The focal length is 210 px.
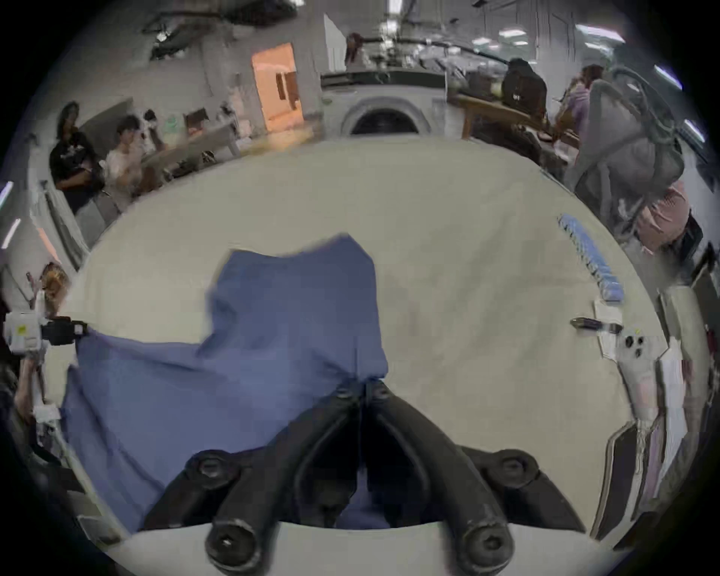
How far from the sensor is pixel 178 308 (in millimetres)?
202

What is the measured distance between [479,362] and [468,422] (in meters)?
0.051

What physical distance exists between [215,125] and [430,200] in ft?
3.256

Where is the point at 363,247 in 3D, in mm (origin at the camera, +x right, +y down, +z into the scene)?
(4, -46, 238)

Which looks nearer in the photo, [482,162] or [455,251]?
[455,251]

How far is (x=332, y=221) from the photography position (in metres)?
0.280

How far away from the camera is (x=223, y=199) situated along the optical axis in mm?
383

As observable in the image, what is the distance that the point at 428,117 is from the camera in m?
0.757

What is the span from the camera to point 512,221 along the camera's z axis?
0.905 ft

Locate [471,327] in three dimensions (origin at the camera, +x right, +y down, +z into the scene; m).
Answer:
(0.100, 0.035, 0.174)

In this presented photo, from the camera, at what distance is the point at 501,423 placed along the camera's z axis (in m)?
0.120

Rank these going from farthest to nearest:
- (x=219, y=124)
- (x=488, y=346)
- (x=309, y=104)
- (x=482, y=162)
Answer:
(x=309, y=104) → (x=219, y=124) → (x=482, y=162) → (x=488, y=346)

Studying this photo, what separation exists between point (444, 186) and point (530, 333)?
296 millimetres

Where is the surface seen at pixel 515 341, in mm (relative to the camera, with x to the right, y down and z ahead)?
(145, 50, 159)

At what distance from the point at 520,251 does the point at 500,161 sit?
0.510m

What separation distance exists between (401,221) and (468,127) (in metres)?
1.006

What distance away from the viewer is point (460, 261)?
223 mm

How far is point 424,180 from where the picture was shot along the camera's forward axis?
0.363m

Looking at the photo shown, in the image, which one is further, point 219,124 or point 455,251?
point 219,124

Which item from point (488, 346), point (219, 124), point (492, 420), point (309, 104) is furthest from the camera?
point (309, 104)

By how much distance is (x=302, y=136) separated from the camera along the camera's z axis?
4.300 ft

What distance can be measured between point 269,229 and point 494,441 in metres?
0.350
